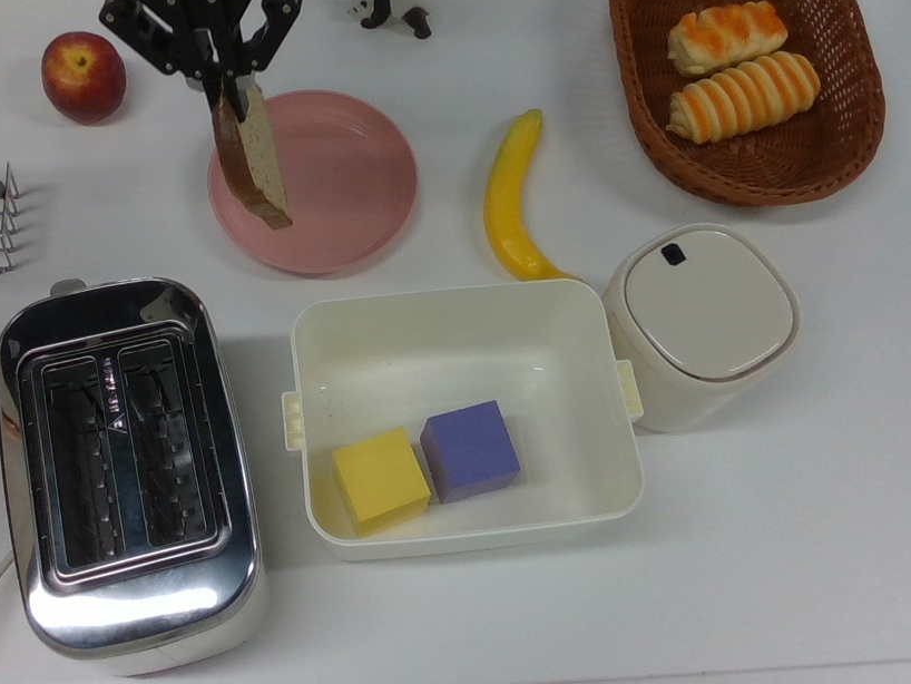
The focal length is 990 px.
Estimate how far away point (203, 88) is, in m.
0.667
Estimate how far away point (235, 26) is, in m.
0.636
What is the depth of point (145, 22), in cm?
63.8
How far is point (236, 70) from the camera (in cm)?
64.7
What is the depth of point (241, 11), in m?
0.614
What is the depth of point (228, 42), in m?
0.624
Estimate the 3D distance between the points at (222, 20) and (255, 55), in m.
0.034
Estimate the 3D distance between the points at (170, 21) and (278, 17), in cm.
6.7
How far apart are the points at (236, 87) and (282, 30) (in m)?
0.061
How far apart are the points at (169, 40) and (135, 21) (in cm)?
3.7
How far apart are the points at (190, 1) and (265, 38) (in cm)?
5.1
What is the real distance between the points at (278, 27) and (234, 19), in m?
0.028
